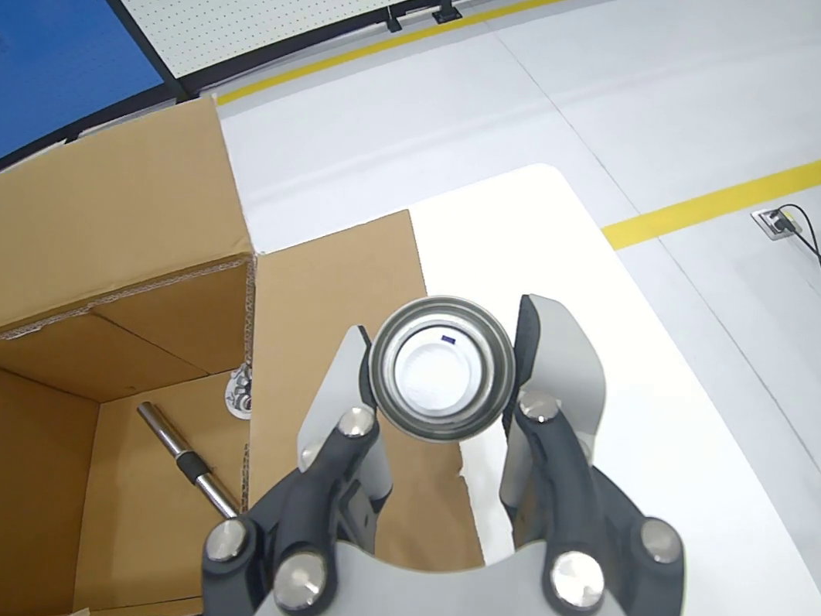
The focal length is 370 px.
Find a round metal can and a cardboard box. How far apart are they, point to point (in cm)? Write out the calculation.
Round metal can: at (442, 367), depth ≈ 9.8 cm
Cardboard box: at (119, 274), depth ≈ 27.3 cm
Gap across the image ≈ 25.4 cm
Depth gap = 27.3 − 9.8 = 17.5 cm
Total distance = √(gap across the image² + depth gap²) = √(25.4² + 17.5²) = 30.8 cm
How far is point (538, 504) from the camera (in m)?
0.074
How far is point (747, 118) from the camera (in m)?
1.372
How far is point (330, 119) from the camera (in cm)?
165.5
